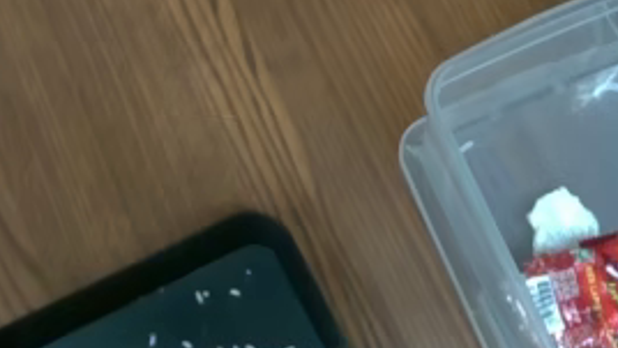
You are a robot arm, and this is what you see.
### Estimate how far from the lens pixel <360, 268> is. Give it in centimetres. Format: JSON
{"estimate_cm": 43.6}

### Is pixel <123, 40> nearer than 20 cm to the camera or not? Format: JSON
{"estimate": false}

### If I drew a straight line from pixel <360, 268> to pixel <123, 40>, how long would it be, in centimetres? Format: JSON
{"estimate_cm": 19.8}

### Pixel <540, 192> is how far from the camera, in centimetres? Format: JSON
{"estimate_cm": 44.8}

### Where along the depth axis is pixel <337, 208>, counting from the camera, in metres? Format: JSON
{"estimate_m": 0.447}

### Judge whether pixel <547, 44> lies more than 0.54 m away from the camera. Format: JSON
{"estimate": false}

